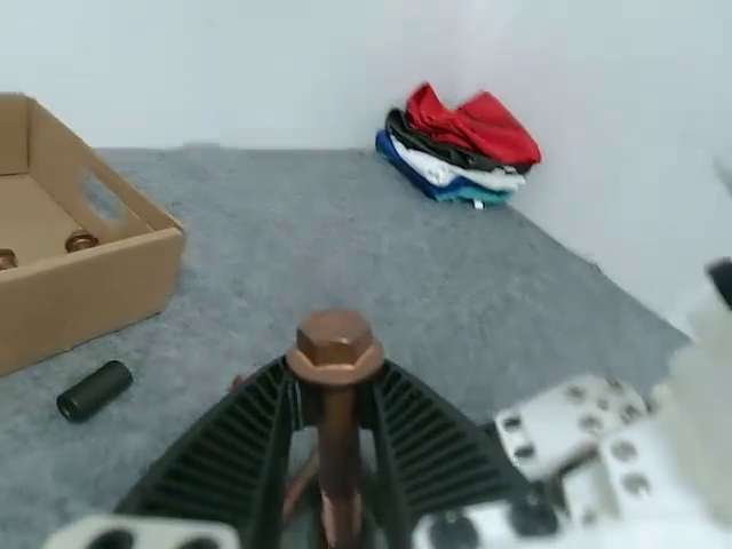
camera range to the copper bolt at pixel x=334, y=349 (inches) = 4.7
camera range to the point at x=89, y=426 (inches) = 10.0
camera range to the point at x=628, y=137 (inches) = 24.3
camera range to the point at x=506, y=484 (inches) = 3.4
camera range to the point at x=392, y=295 (inches) = 17.2
camera range to the point at x=622, y=204 (inches) = 24.8
distance from camera to the point at x=351, y=485 (inches) = 5.7
